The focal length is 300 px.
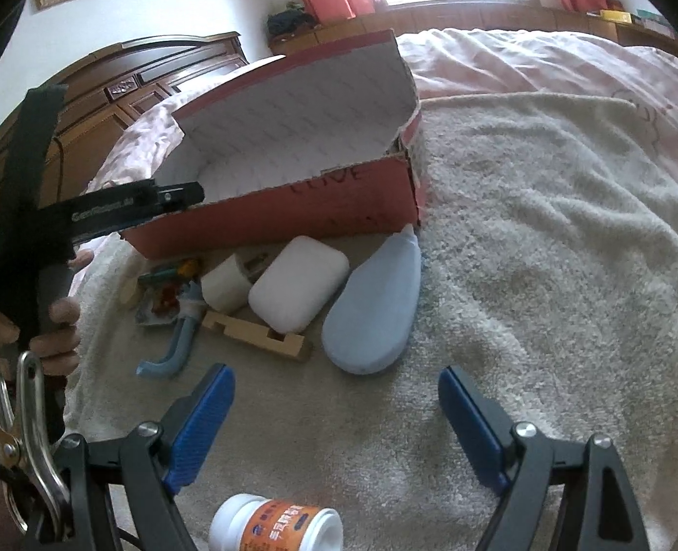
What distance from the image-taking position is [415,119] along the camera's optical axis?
0.152 metres

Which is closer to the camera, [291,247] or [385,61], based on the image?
[291,247]

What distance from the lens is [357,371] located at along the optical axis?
0.125 meters

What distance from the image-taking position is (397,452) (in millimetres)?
108

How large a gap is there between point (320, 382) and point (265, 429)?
0.038 m

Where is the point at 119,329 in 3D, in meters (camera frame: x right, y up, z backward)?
(-0.207, -0.049, -0.222)

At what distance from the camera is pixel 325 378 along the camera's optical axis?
0.138 meters

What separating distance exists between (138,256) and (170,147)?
43.8 cm

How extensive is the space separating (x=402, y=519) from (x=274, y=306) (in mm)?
120

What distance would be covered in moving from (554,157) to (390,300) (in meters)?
0.173

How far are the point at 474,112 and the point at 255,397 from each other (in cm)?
28.8

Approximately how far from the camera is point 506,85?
0.828 ft

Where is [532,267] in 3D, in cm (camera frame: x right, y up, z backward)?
(10.1, 0.5, -13.1)

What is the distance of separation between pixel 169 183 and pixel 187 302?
0.199 metres

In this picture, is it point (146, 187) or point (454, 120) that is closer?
point (146, 187)

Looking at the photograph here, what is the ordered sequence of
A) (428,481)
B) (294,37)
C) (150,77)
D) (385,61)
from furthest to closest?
(294,37)
(150,77)
(385,61)
(428,481)

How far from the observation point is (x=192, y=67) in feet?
3.794

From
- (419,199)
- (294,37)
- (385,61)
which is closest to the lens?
(419,199)

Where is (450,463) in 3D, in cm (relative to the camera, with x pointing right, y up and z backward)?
(4.6, -7.6, -9.7)

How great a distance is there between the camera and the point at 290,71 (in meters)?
0.235

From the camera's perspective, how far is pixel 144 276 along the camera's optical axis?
0.229m

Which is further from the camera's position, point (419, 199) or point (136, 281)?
point (136, 281)

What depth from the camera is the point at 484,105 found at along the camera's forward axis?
0.228 meters
